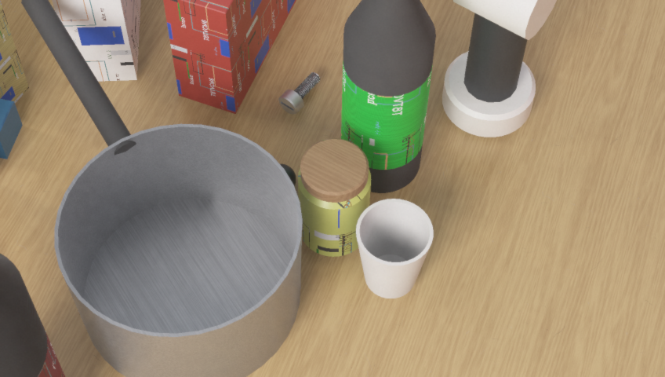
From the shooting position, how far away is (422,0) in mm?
1265

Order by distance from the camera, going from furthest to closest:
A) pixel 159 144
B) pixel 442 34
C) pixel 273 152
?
pixel 442 34, pixel 273 152, pixel 159 144

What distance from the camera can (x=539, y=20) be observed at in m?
1.051

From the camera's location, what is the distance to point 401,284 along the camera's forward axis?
3.442 feet

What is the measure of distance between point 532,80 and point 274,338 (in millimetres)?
363

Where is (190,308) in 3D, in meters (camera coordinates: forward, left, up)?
(1.066, 0.125, -0.105)

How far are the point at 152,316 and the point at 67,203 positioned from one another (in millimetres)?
131

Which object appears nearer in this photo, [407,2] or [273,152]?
[407,2]

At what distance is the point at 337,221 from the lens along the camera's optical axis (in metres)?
1.042

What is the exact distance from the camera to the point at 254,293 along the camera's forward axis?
107.5cm

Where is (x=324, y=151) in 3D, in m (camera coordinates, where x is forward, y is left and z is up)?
(1.032, 0.007, 0.032)

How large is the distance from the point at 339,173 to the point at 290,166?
5.49 inches

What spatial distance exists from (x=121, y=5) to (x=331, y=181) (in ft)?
0.881

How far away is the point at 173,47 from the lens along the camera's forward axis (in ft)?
3.709

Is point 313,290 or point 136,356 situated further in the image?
point 313,290

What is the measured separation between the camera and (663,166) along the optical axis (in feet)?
3.790

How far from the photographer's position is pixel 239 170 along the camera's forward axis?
3.516 feet

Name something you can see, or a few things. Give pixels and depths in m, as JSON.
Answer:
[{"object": "jar", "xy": [332, 195], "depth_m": 1.011}, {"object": "pot", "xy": [175, 239], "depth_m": 1.104}]
